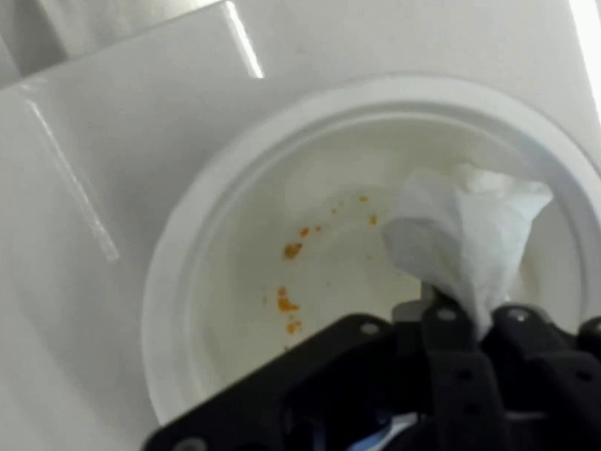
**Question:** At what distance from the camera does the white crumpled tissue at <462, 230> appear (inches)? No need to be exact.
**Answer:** Looks like 5 in.

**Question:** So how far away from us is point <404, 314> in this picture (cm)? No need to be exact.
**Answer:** Depth: 13 cm.

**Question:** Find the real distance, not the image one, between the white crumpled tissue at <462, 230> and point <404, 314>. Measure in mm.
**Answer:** ~27 mm

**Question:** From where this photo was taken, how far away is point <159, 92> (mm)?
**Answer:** Point <159, 92> sits about 199 mm away.

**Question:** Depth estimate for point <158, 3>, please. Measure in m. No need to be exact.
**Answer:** I'd estimate 0.35 m.

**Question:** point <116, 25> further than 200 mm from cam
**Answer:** Yes

